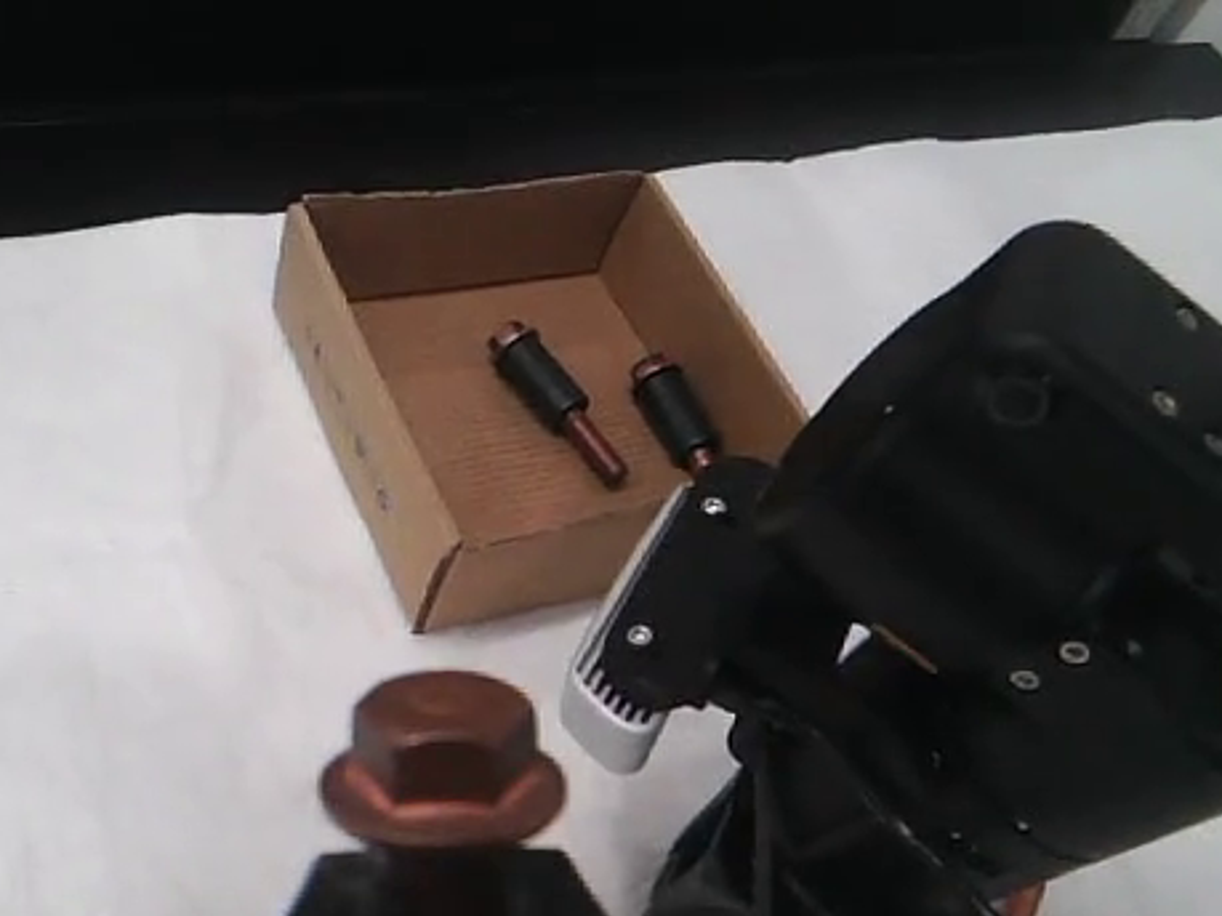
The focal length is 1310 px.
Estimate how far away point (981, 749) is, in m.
0.220
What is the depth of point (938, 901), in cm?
25.9
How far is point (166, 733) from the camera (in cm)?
38.9
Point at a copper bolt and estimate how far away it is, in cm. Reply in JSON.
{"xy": [440, 800], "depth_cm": 10.6}
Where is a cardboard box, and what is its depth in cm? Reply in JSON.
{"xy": [374, 400], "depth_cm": 42.0}
